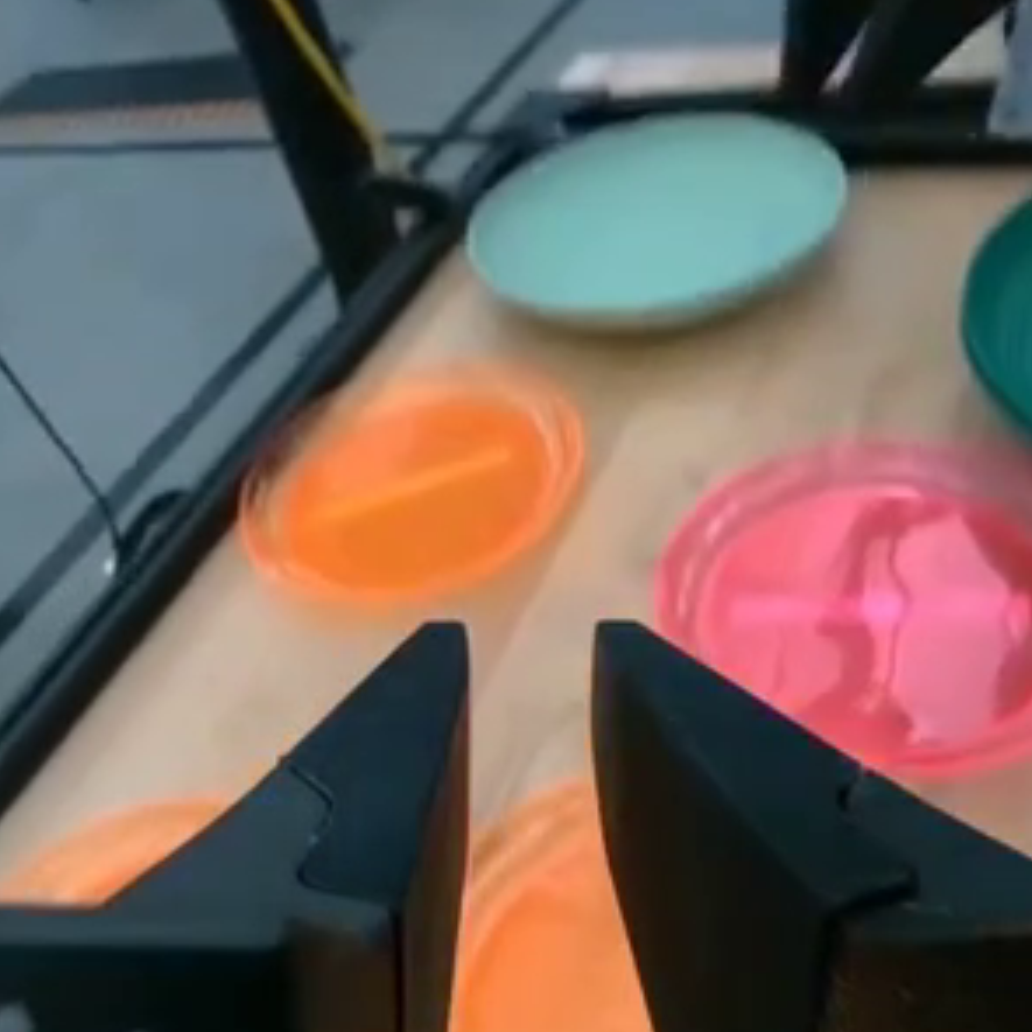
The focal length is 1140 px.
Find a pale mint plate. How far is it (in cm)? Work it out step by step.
Position in the image: (659, 215)
Edges: (465, 240), (849, 206)
Span in the image = √((849 - 465)² + (240 - 206)²) = 386 px
Real span ≈ 19.8 cm
Distance from the camera = focal length × real span / span in the image = 1140 × 19.8 / 386 = 58.5 cm
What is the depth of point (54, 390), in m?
2.53
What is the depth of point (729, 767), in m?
0.07
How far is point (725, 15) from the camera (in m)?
3.17
